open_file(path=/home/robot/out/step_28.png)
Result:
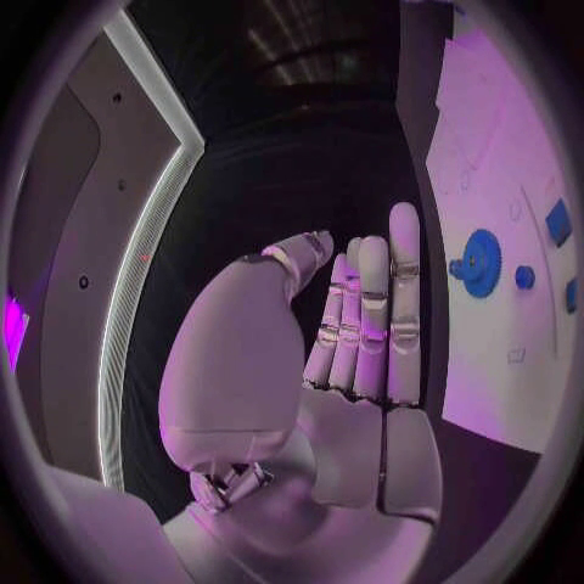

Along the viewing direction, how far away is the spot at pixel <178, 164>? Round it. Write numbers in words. one hundred four centimetres
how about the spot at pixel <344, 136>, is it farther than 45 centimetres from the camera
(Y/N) Y
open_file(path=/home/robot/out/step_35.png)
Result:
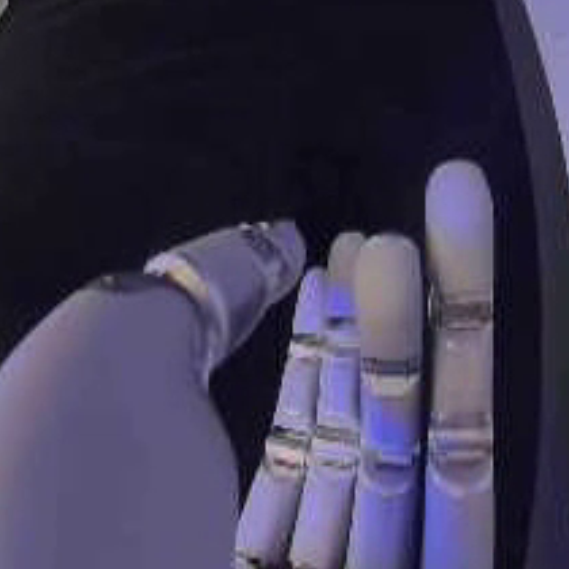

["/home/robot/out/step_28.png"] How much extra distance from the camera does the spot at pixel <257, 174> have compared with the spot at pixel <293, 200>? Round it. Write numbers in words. twelve centimetres
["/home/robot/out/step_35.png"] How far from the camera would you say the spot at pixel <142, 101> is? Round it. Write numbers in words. seventy-seven centimetres
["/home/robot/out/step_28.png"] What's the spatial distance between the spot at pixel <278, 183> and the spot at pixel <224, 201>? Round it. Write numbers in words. thirty-five centimetres
